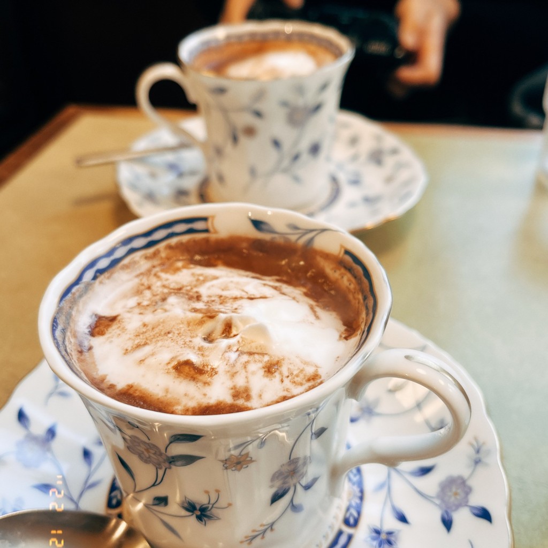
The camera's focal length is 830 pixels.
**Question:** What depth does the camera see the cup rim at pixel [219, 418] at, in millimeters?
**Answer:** 207 mm or so.

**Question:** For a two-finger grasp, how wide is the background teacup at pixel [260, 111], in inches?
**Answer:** roughly 3.3 in

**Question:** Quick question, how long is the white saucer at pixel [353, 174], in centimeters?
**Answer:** Roughly 13.8 cm.

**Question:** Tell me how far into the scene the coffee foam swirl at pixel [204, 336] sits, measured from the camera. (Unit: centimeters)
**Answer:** Maybe 23.0 cm.

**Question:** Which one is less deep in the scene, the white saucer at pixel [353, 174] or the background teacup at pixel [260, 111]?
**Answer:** The background teacup is closest.

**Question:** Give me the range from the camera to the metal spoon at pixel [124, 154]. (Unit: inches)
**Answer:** I'd say 14.7 in.

